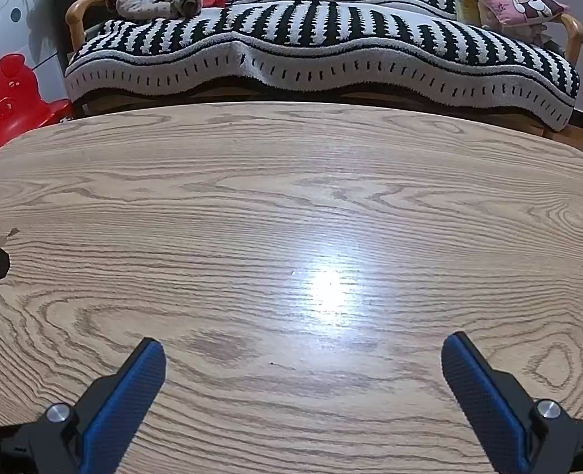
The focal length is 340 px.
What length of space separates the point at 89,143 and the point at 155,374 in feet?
1.552

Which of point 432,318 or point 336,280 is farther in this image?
point 336,280

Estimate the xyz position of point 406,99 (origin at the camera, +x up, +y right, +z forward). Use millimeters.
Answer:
(380, 313, 849)

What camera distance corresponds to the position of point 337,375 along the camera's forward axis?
21.5cm

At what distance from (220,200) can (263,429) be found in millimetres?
222

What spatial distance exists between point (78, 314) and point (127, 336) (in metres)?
0.059

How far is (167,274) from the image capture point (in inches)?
10.95

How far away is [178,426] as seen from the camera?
19.2 centimetres

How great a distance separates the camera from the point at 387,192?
34.1 centimetres

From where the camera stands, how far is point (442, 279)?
0.870 feet

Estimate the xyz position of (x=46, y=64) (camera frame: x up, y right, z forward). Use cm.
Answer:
(83.3, -118.7, 117.1)

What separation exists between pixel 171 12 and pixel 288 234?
1011 millimetres

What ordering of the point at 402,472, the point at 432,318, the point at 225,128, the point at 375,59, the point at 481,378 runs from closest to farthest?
the point at 481,378, the point at 402,472, the point at 432,318, the point at 225,128, the point at 375,59

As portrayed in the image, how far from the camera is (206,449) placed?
181 millimetres

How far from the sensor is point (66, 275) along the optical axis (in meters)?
0.278

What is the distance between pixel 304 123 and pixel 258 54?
20.05 inches

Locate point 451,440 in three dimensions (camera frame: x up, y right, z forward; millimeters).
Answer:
(-133, 104, 176)

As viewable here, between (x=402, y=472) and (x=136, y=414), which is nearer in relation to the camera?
(x=136, y=414)

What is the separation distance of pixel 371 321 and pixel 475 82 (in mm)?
845

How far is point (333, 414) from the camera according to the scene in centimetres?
19.7

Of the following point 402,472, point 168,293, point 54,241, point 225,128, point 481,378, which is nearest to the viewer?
point 481,378

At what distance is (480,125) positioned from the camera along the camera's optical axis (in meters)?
0.450

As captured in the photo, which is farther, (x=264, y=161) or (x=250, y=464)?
(x=264, y=161)
